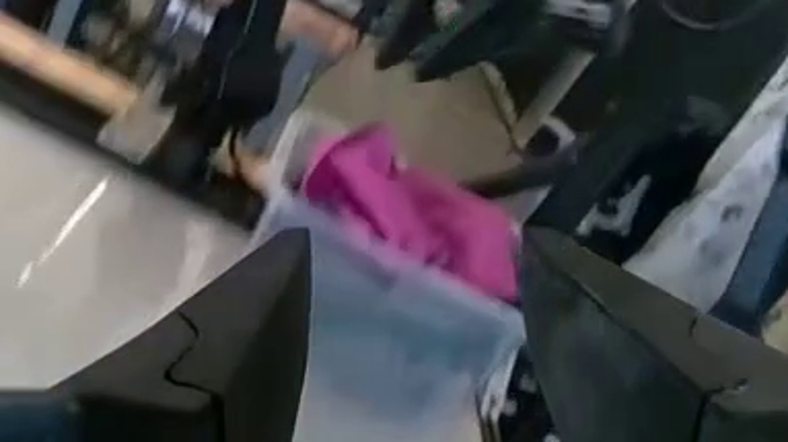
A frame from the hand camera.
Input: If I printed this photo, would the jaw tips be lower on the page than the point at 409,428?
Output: no
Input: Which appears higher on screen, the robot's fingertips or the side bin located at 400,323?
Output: the robot's fingertips
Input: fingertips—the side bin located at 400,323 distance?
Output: 0.417 meters
